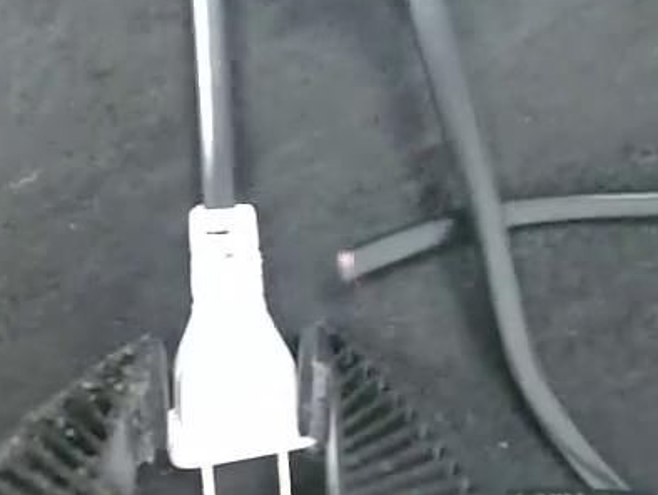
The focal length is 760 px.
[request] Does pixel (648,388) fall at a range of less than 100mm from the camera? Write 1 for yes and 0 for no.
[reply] 0
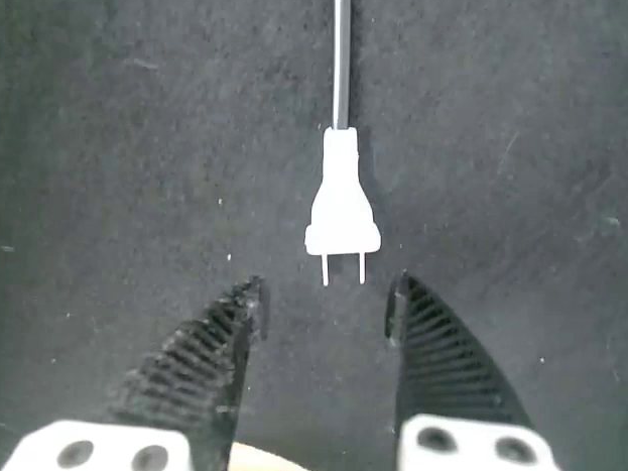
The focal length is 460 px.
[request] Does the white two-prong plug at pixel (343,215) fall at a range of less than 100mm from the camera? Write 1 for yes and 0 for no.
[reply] 0
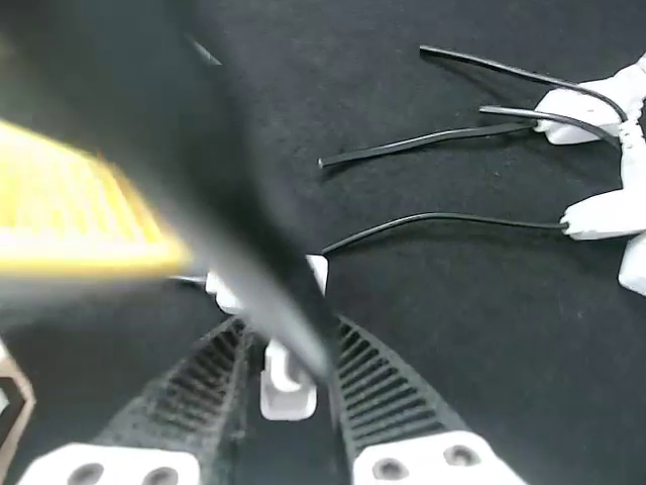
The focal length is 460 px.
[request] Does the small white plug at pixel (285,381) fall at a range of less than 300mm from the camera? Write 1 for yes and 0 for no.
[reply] 1
